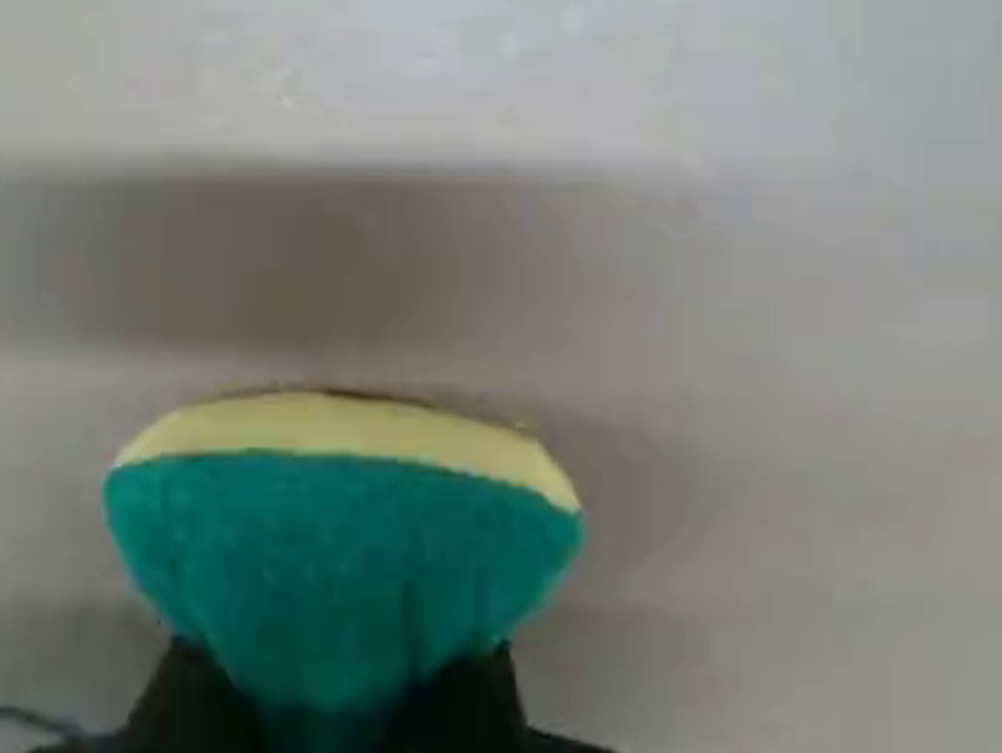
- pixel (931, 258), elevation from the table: 0.0 centimeters
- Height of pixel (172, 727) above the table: 5.5 centimeters
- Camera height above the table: 15.5 centimeters
